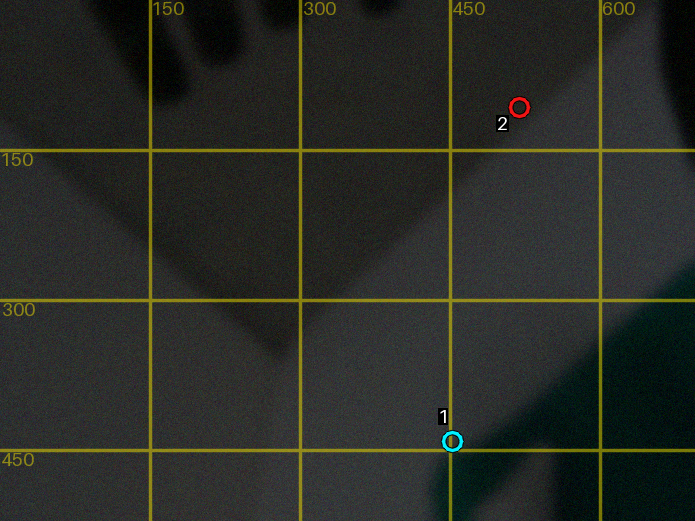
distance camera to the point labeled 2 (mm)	645
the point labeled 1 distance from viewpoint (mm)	319
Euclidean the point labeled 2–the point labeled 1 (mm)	443
